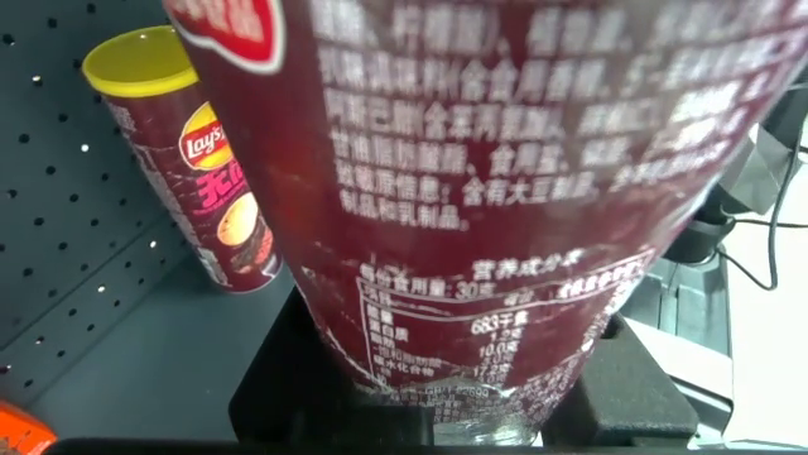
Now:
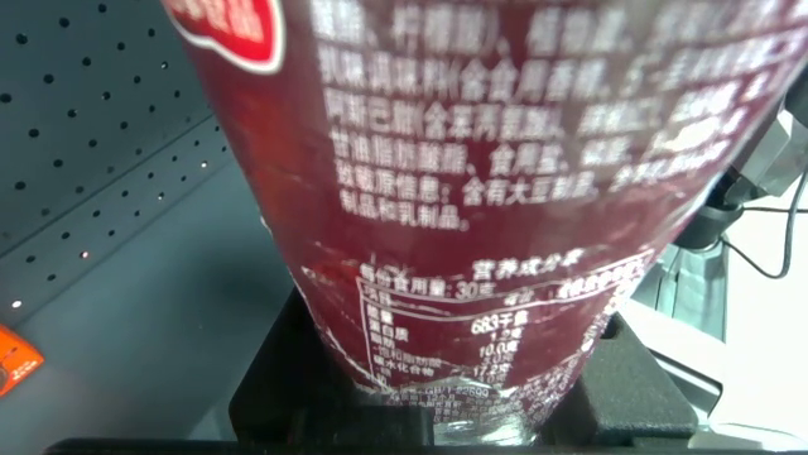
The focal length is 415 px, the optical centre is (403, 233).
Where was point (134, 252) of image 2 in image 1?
[139, 319]
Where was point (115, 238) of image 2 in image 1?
[120, 308]
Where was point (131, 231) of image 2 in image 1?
[135, 301]
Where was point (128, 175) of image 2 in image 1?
[130, 246]
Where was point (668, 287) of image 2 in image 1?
[669, 304]
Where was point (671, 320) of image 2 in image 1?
[674, 337]
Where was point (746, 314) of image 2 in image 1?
[750, 325]
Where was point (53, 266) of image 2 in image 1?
[62, 343]
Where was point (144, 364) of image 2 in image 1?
[154, 434]
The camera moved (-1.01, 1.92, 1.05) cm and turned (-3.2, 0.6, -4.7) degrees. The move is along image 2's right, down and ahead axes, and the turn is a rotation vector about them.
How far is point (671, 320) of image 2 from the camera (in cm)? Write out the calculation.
In image 1: (674, 337)
Lens distortion: small
Without the rotation = (674, 337) rotated by (3.2, -0.6, 4.7) degrees = (656, 333)
Parallax in x = 656 − 671 = -15 px
Pixels from centre = 656 − 403 = 253 px
Depth = (focal length × move right − pixels from centre × move ahead) / parallax = (415 × (-1.01) − 253 × 1.05) / (-15) = (-419.15 − 265.65) / (-15) = -684.8 / (-15) = 45.7 cm
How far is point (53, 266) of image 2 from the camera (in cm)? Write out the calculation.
In image 1: (62, 343)
Lens distortion: small
Without the rotation = (62, 343) rotated by (3.2, -0.6, 4.7) degrees = (52, 291)
Parallax in y = 291 − 266 = 25 px
Pixels from centre = 291 − 233 = 58 px
Depth = (focal length × move down − pixels from centre × move ahead) / parallax = (415 × 1.92 − 58 × 1.05) / 25 = (796.8 − 60.9) / 25 = 735.9 / 25 = 29.4 cm
